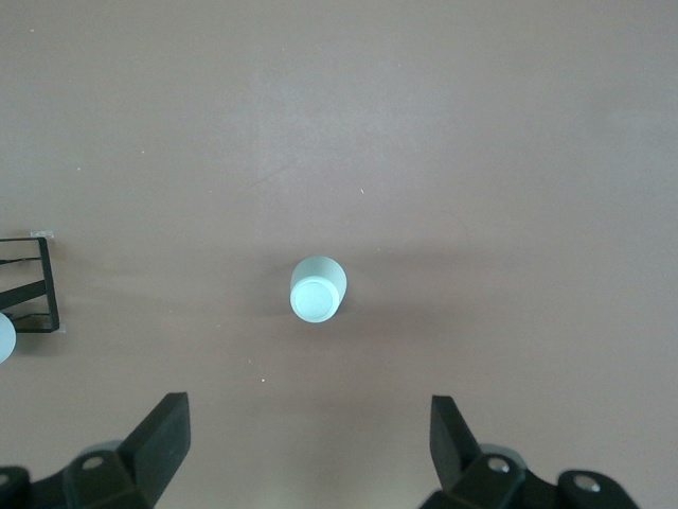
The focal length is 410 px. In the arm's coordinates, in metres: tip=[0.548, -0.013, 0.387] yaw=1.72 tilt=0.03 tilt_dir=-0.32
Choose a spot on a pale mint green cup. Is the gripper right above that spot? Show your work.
Pale mint green cup: pixel (317, 290)
Going straight down, the gripper lands at: (335, 258)
Error right in the picture: about -0.019 m
Error up in the picture: about -0.022 m
Picture right, in the arm's axes = (cos(yaw), sin(yaw)) = (cos(1.72), sin(1.72)) = (-0.149, 0.989)
Picture up, in the arm's axes = (-sin(yaw), cos(yaw)) = (-0.989, -0.149)
Move = error right * picture right + error up * picture up = -0.019 * (-0.149, 0.989) + (-0.022) * (-0.989, -0.149) = (0.025, -0.016) m
Target = tip + move = (0.548, -0.013) + (0.025, -0.016) = (0.573, -0.029) m
Length of the move = sqrt(0.025^2 + (-0.016)^2) = 0.030 m
Lined up (within 0.02 m)? 0.030 >= 0.02, so no
